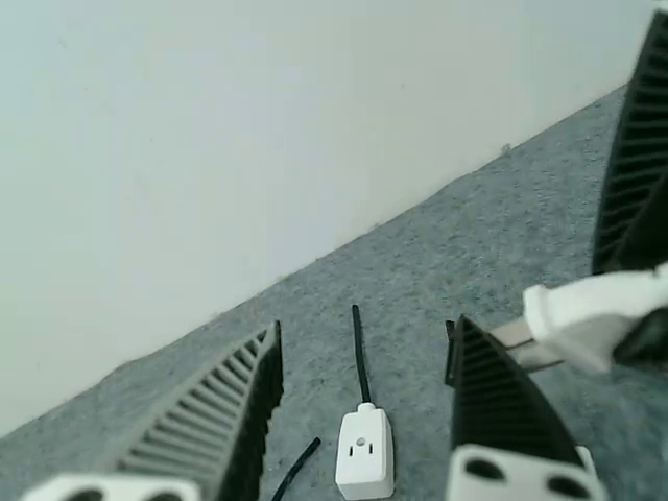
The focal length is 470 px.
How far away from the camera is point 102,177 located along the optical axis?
1.392 ft

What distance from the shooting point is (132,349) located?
48.7 cm

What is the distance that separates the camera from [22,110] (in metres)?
0.385

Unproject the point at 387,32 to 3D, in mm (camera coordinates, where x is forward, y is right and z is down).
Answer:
(477, 56, -221)

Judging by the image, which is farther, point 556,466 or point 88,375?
point 88,375

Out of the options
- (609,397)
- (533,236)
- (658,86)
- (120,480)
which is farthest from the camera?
(533,236)

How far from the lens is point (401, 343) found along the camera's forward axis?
0.363m

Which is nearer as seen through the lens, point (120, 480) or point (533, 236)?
point (120, 480)

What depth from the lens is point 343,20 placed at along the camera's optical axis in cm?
45.8

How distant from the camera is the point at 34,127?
1.287 ft

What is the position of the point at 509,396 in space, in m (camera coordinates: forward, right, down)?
(0.091, 0.034, 0.028)

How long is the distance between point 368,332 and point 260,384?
0.294 metres

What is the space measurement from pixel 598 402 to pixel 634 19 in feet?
1.812

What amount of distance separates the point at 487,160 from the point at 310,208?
23.2 cm

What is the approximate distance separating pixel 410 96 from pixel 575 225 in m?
0.220

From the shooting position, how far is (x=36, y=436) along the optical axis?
44.8 cm

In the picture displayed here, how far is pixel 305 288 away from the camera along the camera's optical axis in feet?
1.592
